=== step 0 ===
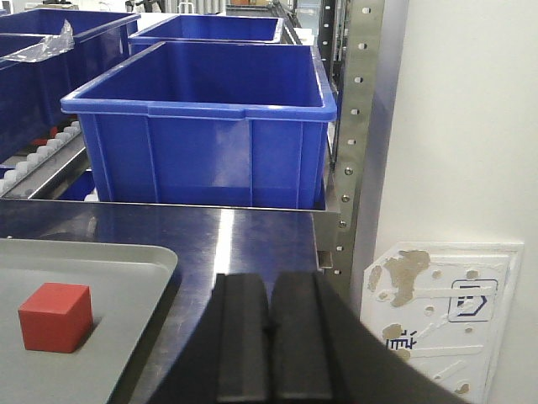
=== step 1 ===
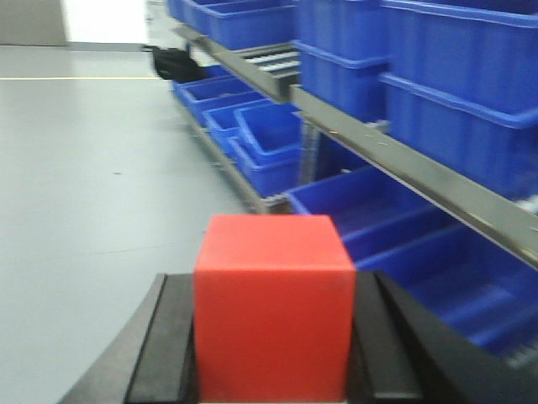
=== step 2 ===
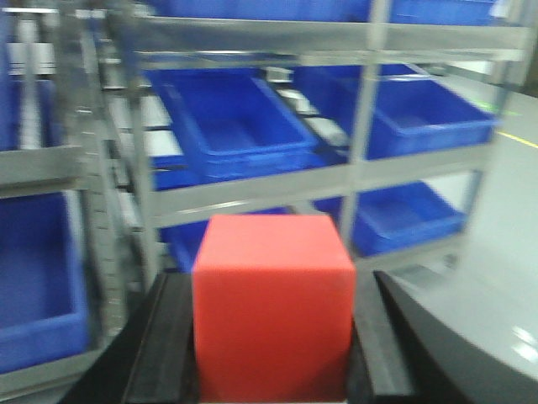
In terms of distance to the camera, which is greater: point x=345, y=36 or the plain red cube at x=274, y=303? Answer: Ranking point x=345, y=36 and the plain red cube at x=274, y=303 by depth, the farther comes out as point x=345, y=36.
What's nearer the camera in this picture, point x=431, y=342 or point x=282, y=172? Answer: Point x=431, y=342 and point x=282, y=172 differ in depth, and the closer of them is point x=431, y=342.
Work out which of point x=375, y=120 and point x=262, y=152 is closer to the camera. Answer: Of point x=375, y=120 and point x=262, y=152, nearest the camera position is point x=262, y=152.
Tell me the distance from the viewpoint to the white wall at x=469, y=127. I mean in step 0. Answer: The photo places the white wall at x=469, y=127 at a depth of 75.7 centimeters.
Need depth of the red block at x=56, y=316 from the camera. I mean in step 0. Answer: The red block at x=56, y=316 has a depth from the camera of 29.1 centimeters.
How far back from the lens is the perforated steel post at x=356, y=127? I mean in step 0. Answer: From the look of it, the perforated steel post at x=356, y=127 is 67.4 centimeters from the camera.
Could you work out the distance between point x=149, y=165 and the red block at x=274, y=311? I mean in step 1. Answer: Measured in 3D, the distance from point x=149, y=165 to the red block at x=274, y=311 is 287.1 centimeters.
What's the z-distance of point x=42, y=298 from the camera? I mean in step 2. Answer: Point x=42, y=298 lies at roughly 112.7 centimeters from the camera.
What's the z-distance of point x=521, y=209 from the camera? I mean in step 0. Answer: The depth of point x=521, y=209 is 80.3 centimeters.
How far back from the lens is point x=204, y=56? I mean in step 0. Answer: Point x=204, y=56 is at a depth of 94.0 centimeters.
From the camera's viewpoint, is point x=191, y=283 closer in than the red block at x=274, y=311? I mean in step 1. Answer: No
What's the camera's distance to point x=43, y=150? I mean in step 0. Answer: From the look of it, point x=43, y=150 is 80.3 centimeters from the camera.
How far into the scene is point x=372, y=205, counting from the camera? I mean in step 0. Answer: Point x=372, y=205 sits 84.3 centimeters from the camera.
